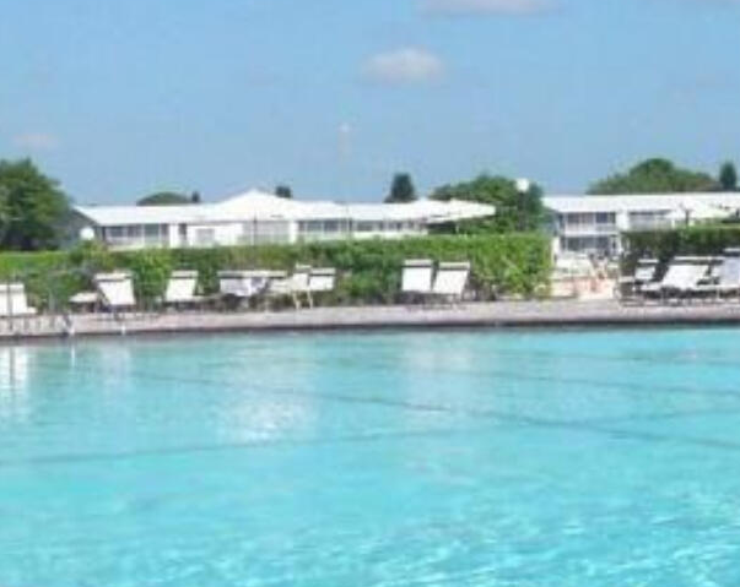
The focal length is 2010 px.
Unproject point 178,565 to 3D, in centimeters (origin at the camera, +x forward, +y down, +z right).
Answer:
(1010, 137, -96)

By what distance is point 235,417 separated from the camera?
16.8 meters

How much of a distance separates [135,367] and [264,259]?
10.3 metres

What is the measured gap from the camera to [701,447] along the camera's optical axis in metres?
13.7

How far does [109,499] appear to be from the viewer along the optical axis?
12287mm

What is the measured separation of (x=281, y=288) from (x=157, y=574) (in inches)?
858

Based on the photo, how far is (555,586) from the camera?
9.19 metres

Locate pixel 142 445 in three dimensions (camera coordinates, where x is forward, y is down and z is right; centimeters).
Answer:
(1498, 113, -169)

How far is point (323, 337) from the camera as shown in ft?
85.8

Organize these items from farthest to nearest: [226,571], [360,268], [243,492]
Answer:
[360,268] > [243,492] > [226,571]

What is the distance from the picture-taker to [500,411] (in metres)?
16.5

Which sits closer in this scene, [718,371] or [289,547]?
[289,547]

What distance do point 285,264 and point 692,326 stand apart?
9.23 m

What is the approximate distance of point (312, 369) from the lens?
70.5 feet

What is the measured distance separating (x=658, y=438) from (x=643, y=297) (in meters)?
16.3

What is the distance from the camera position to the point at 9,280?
3174 cm

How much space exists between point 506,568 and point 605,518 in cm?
142

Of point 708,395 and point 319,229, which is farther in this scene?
point 319,229

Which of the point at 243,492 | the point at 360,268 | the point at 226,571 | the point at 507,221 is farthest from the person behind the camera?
the point at 507,221

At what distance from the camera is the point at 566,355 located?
21973mm

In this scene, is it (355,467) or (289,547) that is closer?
(289,547)

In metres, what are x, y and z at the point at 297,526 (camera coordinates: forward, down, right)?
(11.06, 1.28, -0.40)

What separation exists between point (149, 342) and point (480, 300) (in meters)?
8.29
